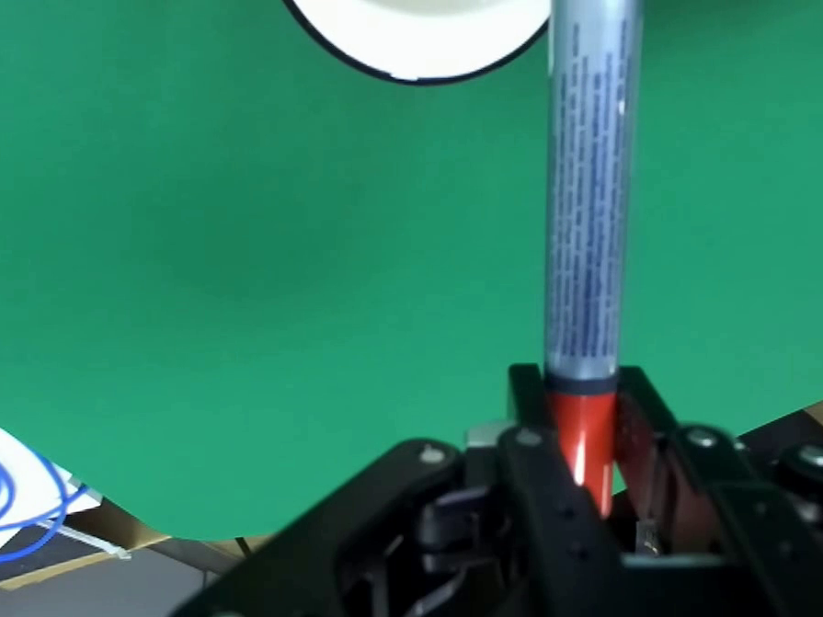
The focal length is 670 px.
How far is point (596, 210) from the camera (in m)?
0.145
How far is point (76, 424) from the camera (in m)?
0.486
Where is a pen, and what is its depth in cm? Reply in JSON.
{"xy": [589, 212], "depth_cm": 14.5}
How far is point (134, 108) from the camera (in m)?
0.311
